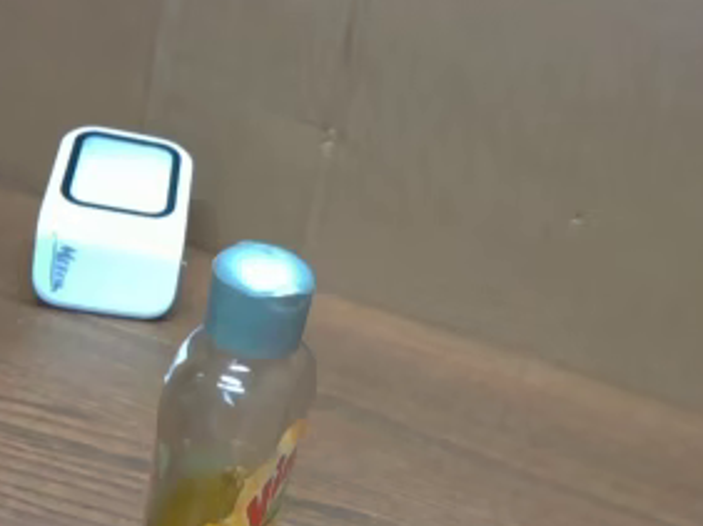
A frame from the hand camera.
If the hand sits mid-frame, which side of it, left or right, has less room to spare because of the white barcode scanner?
left

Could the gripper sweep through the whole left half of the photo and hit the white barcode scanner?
yes

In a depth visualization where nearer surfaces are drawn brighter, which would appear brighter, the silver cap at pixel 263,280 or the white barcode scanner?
the silver cap

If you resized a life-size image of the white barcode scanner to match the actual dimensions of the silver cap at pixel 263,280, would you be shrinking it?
yes

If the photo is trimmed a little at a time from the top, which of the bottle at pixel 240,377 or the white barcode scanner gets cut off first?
the white barcode scanner

